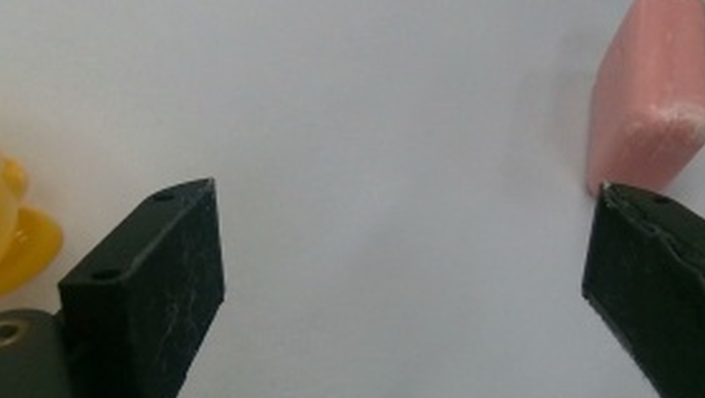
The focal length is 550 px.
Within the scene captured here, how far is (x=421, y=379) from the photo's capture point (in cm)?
19.2

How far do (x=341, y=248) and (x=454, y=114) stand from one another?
8.6 centimetres

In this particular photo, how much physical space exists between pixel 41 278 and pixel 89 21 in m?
0.15

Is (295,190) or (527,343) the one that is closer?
(527,343)

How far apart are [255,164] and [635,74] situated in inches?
6.19

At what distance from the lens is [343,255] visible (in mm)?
220

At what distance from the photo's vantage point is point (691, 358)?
0.07 metres

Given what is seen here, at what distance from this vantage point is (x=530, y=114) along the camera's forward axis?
25.5 centimetres

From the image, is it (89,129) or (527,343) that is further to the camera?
(89,129)

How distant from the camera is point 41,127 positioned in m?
0.26

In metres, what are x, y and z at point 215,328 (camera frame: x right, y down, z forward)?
(-0.052, 0.049, 0.206)

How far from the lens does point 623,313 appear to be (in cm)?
9.2

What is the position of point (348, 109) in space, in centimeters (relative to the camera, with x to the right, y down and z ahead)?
(-0.2, -4.2, 26.1)

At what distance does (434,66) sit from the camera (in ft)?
0.90

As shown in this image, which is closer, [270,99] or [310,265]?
[310,265]

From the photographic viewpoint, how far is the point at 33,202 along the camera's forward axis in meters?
0.24

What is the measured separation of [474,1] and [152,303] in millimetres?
266
